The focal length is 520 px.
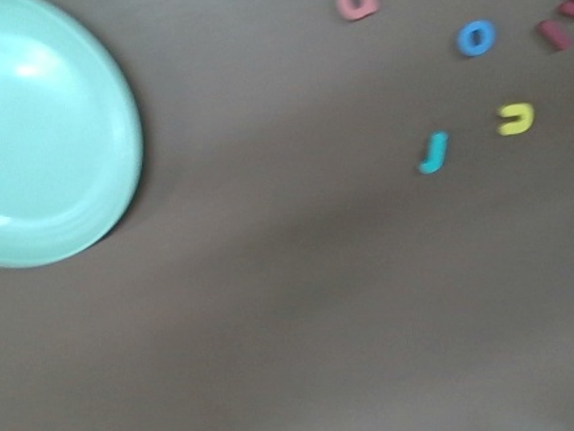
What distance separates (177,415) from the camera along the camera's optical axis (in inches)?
18.99

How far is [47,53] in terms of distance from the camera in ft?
1.236

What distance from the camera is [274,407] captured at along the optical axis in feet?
1.604

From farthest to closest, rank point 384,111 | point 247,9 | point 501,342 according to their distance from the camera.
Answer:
point 501,342, point 384,111, point 247,9

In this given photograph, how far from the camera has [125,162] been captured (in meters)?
0.391

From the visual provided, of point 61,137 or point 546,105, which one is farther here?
point 546,105

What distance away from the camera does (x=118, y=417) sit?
0.477m

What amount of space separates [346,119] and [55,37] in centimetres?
21.9

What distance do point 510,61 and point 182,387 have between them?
0.398m

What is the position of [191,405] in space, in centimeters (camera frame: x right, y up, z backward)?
(-9.1, -18.2, -48.0)

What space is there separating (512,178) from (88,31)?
1.166 ft

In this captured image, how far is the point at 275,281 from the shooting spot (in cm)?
45.0

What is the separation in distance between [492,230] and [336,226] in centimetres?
14.0

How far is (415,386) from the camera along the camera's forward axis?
49.6 cm

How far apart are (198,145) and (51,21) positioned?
0.424ft

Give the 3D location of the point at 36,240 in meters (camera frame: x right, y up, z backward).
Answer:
(-0.199, -0.020, -0.407)

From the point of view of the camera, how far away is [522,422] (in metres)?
0.521

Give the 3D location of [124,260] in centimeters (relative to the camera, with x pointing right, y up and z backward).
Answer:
(-13.7, -3.8, -43.2)

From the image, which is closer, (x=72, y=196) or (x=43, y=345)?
(x=72, y=196)

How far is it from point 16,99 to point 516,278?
44.3cm

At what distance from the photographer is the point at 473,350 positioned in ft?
1.606

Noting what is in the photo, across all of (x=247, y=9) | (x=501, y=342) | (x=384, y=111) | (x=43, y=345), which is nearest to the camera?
(x=247, y=9)

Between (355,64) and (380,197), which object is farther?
(380,197)
